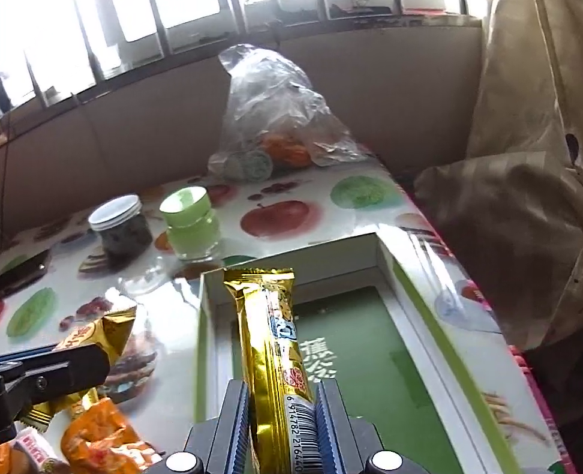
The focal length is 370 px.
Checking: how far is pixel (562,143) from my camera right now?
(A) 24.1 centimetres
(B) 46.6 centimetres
B
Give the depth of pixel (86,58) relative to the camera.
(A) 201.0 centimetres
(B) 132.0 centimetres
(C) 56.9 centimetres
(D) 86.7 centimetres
C
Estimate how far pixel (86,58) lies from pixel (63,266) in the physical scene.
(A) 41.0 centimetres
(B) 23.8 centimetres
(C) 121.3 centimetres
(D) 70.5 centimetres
A
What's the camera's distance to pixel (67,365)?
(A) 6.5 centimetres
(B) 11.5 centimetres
B
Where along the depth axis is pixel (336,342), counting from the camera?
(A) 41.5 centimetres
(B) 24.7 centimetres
B
